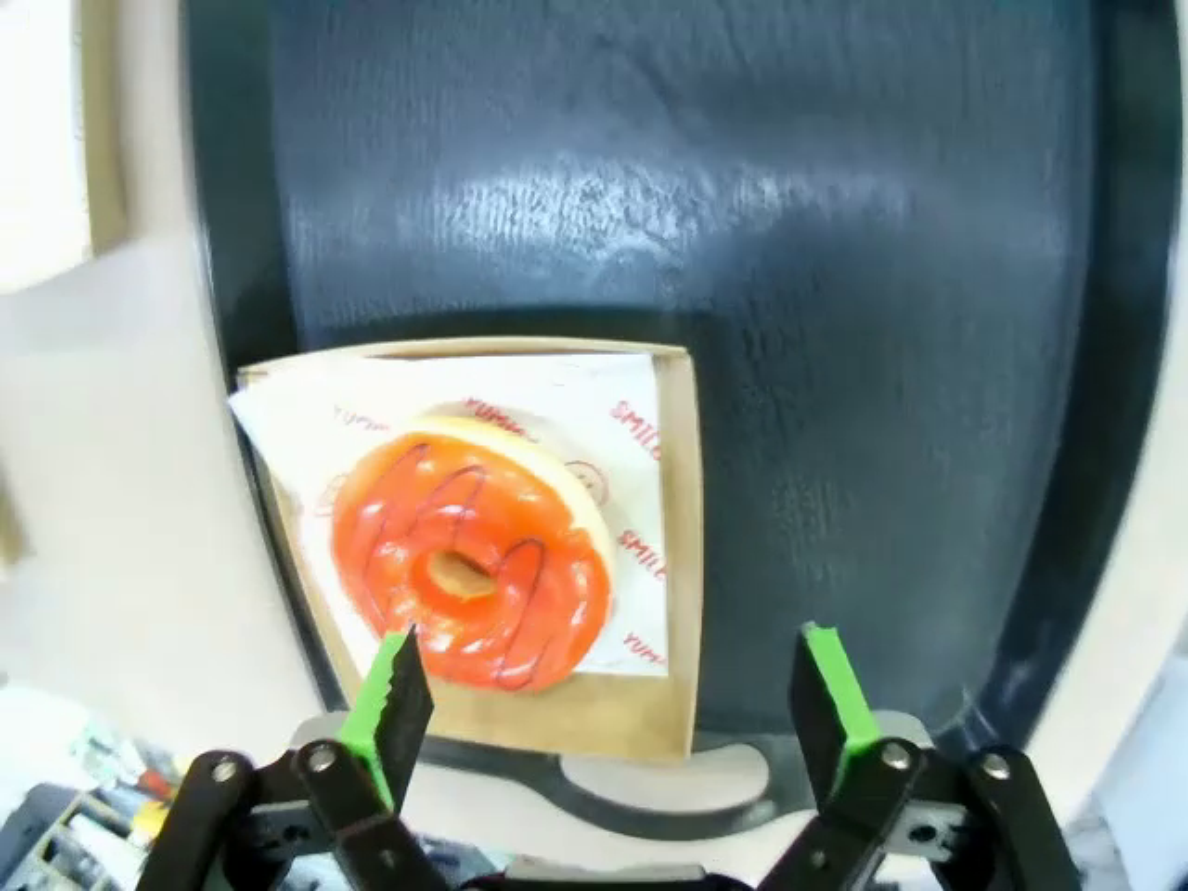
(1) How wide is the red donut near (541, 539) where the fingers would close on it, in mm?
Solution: Looks like 88 millimetres.
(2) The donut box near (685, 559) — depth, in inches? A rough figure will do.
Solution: Approximately 7 inches.
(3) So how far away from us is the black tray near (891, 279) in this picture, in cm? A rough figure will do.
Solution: About 17 centimetres.
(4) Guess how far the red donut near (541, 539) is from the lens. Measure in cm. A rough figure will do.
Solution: 19 centimetres or so.
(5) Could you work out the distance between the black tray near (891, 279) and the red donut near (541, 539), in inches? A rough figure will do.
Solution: About 5 inches apart.
